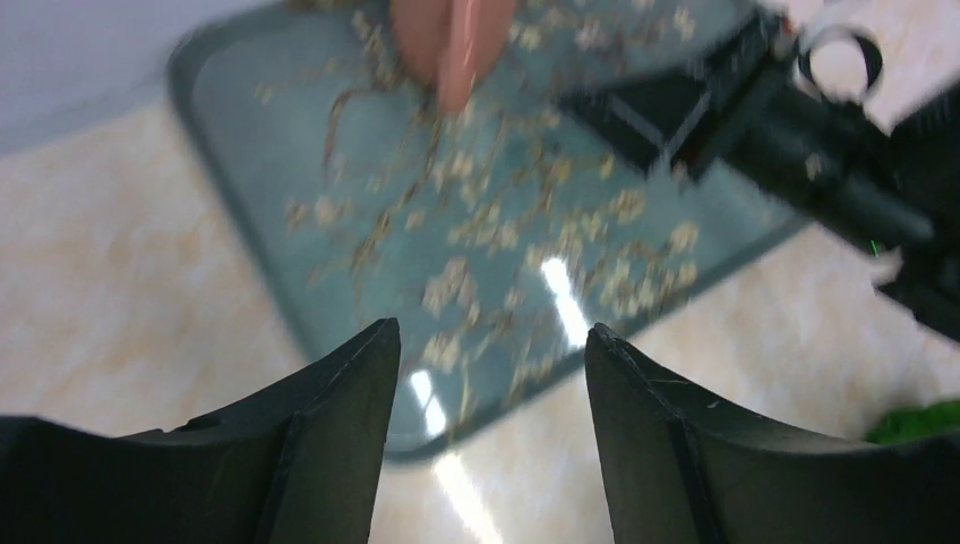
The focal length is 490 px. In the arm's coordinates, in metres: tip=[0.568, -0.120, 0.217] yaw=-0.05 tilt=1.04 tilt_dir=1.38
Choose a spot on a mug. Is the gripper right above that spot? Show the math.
Mug: at (452, 41)
Going straight down, the gripper lands at: (423, 342)
Gap right in the picture: about 0.002 m
Gap up in the picture: about 0.164 m
Picture right, in the arm's axes = (cos(yaw), sin(yaw)) = (cos(-0.05), sin(-0.05)) = (0.999, -0.050)
Picture up, in the arm's axes = (-sin(yaw), cos(yaw)) = (0.050, 0.999)
Move = gap right * picture right + gap up * picture up = 0.002 * (0.999, -0.050) + 0.164 * (0.050, 0.999) = (0.010, 0.164) m
New position = tip + move = (0.568, -0.120) + (0.010, 0.164) = (0.578, 0.044) m
Distance to move = sqrt(0.010^2 + 0.164^2) = 0.164 m
Lined up (within 0.02 m)? 0.164 >= 0.02, so no
